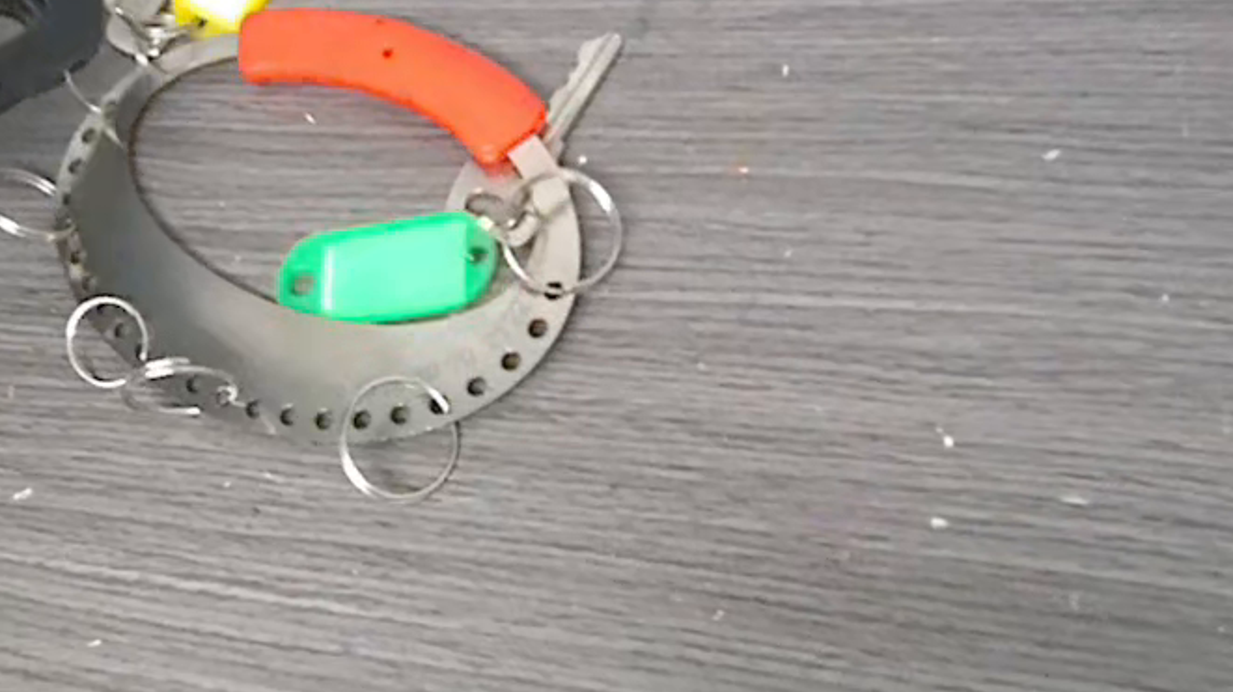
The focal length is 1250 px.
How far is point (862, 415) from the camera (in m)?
0.225
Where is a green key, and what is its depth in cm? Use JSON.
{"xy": [387, 267], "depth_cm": 26.1}
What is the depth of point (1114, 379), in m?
0.215
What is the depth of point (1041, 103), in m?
0.240
